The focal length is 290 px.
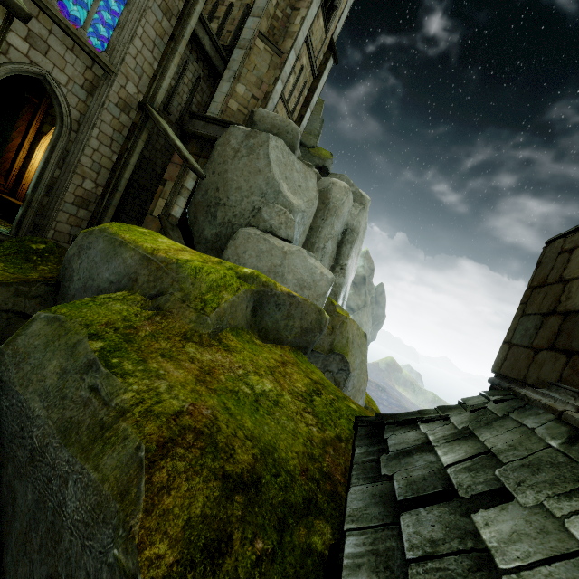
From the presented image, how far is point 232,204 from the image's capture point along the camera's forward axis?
1184cm

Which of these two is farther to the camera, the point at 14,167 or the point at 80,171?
the point at 14,167

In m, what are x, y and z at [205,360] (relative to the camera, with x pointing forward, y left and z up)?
(3.64, 1.05, -0.89)

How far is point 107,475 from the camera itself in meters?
2.04

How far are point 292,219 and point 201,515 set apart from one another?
34.7ft

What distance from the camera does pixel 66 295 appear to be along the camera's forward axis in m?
5.50

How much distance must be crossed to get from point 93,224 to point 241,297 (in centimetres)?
949

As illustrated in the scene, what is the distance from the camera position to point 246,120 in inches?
572

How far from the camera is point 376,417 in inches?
150

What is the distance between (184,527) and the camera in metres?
1.81

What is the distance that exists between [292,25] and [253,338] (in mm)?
17138

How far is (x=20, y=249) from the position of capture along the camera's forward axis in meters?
7.00

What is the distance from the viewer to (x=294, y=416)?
3490 millimetres

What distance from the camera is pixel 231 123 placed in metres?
13.2

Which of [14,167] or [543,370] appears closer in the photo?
[543,370]

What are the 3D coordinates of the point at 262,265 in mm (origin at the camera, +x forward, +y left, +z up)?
(10352, 954, 857)

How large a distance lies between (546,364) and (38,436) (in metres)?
4.88

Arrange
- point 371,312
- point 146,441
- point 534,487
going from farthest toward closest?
1. point 371,312
2. point 146,441
3. point 534,487

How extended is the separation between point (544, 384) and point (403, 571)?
2.33 meters

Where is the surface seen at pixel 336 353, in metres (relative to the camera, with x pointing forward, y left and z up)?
(13.78, -2.26, -3.04)

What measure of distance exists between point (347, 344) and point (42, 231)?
43.2 feet

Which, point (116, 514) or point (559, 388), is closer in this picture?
point (116, 514)

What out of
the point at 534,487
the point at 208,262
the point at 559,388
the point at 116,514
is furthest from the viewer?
the point at 208,262
